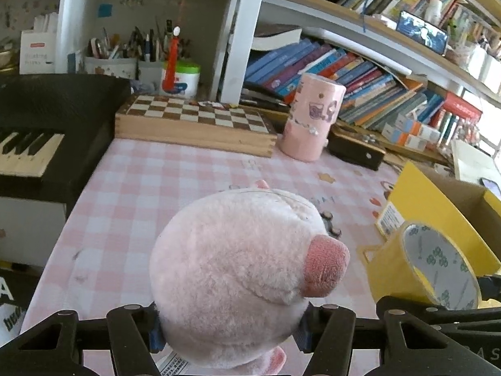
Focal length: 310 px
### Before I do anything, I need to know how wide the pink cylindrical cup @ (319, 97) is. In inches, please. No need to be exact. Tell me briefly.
From the image, the width of the pink cylindrical cup @ (319, 97) is estimated at 3 in.

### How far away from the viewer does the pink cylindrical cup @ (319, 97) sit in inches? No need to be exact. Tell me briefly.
Looking through the camera, the pink cylindrical cup @ (319, 97) is about 20 in away.

